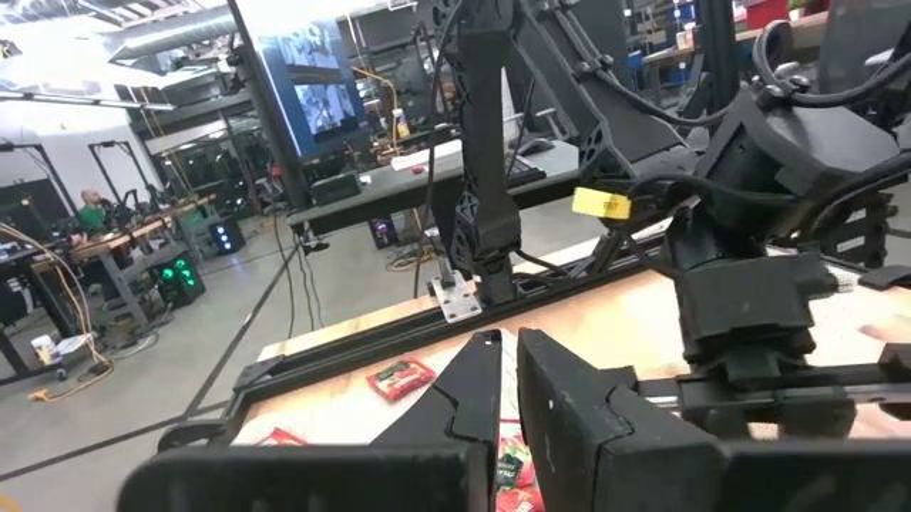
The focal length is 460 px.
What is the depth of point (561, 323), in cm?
57.3
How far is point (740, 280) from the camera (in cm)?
23.1
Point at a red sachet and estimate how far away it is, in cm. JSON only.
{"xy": [406, 376], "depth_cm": 55.0}
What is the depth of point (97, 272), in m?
3.750
